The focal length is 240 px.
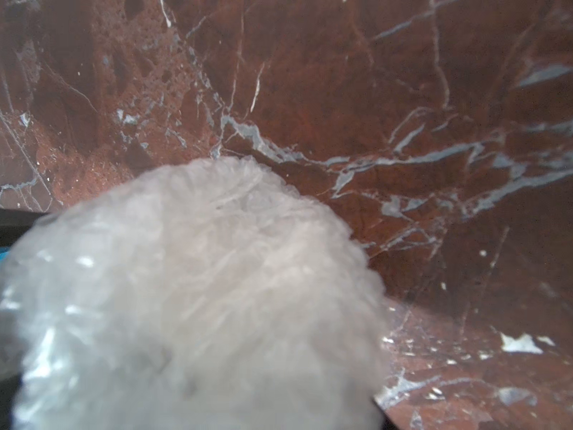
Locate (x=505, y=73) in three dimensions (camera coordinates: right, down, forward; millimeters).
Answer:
(74, -45, 93)

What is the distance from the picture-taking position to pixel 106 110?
0.143 metres

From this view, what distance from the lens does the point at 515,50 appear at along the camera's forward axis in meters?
0.091

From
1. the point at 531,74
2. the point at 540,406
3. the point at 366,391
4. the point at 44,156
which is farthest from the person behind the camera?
the point at 44,156

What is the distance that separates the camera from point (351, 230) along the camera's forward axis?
0.118 m

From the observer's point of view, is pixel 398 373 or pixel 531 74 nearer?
pixel 531 74

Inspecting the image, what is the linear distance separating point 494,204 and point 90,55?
0.224 m

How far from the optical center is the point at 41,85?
15.6 centimetres

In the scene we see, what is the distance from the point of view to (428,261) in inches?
4.41

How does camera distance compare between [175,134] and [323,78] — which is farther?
[175,134]

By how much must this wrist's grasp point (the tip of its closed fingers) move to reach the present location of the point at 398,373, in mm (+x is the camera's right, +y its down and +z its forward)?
(65, 21, 32)

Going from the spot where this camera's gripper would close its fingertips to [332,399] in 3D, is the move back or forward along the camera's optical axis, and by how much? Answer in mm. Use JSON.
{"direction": "back", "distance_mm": 36}

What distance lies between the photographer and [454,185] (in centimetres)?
10.4

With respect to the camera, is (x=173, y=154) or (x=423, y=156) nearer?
(x=423, y=156)

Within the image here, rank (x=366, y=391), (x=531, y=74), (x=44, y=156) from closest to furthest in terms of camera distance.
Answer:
(x=366, y=391), (x=531, y=74), (x=44, y=156)

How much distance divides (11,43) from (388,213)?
28.1 centimetres

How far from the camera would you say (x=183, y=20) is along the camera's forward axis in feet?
0.388

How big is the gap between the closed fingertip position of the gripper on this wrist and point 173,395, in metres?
0.049

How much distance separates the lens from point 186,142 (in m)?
0.132

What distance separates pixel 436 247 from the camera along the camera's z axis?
0.361 feet

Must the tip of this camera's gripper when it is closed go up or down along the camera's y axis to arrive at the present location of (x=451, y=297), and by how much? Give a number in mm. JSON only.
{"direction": "up", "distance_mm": 18}

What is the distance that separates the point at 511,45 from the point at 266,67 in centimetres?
8.7

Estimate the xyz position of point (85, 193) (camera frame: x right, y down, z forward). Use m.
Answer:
(-0.152, -0.015, 0.164)

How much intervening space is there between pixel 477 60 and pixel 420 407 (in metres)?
0.142

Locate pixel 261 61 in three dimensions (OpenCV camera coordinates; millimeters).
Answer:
(-13, -67, 113)

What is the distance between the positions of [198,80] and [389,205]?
11.0 cm

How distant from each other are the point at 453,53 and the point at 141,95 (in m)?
0.151
